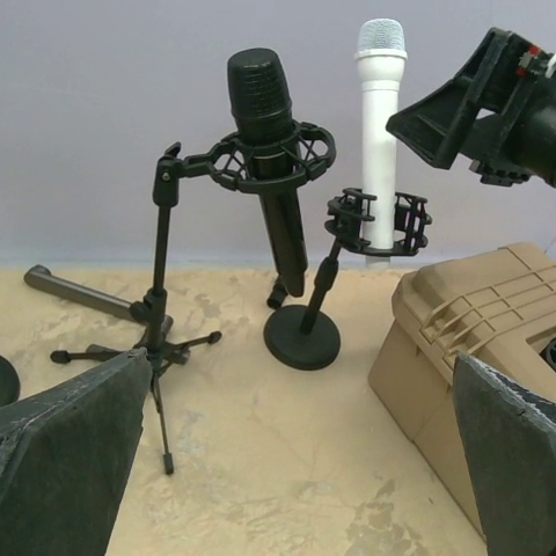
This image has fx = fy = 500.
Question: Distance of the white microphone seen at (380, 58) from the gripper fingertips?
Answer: 381 millimeters.

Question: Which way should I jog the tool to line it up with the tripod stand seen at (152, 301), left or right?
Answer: Should be left.

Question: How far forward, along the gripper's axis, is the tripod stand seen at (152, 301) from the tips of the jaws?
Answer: The tripod stand seen at (152, 301) is 222 millimeters ahead.

